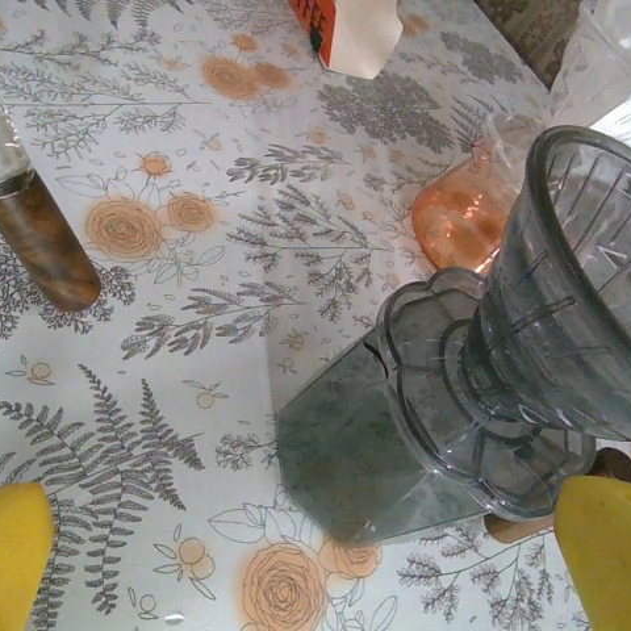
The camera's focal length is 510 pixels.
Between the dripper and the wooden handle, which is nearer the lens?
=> The dripper
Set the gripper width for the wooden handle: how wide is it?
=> Approx. 2 cm
